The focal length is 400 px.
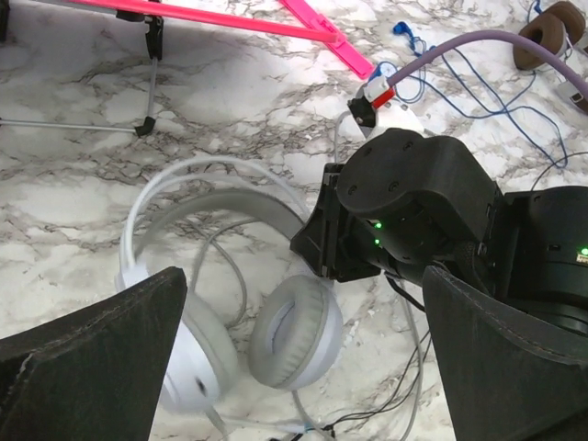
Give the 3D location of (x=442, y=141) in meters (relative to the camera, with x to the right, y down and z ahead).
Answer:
(0.076, -0.040, 0.198)

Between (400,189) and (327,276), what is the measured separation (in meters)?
0.152

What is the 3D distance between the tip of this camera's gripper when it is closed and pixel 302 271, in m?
0.294

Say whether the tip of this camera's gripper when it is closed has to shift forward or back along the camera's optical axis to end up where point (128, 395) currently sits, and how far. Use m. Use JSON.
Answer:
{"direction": "back", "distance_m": 0.043}

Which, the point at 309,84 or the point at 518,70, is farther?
the point at 518,70

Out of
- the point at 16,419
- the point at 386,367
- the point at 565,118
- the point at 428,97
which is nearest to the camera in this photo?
the point at 16,419

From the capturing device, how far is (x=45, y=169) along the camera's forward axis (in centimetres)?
41.0

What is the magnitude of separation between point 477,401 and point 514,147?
57.9 centimetres

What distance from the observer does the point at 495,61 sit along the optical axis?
2.021ft

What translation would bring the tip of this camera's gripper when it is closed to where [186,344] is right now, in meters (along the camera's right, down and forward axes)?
(-0.072, 0.058, 0.109)

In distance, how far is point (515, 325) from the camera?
0.084 m

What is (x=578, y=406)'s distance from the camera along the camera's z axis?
0.186ft

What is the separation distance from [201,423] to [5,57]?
1.384ft

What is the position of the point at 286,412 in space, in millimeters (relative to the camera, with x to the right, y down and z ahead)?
(-7, 192, 395)

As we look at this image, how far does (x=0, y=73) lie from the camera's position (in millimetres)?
428

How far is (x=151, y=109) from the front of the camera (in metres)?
0.450

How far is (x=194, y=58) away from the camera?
48.7 cm

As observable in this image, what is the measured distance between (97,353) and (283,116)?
1.414 ft

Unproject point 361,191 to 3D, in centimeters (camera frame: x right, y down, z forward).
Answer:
(3.8, -1.6, 22.0)

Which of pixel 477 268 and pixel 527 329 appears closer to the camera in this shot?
pixel 527 329

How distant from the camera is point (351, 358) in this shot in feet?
1.395

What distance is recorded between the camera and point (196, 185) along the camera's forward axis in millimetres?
442

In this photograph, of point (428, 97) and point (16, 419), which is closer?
point (16, 419)

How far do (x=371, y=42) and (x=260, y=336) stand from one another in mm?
435

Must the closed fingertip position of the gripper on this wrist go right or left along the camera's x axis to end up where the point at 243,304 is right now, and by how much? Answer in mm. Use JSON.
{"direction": "left", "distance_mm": 55}

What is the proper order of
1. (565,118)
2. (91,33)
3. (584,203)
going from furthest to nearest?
(565,118) → (91,33) → (584,203)

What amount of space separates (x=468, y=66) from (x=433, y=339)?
587 mm
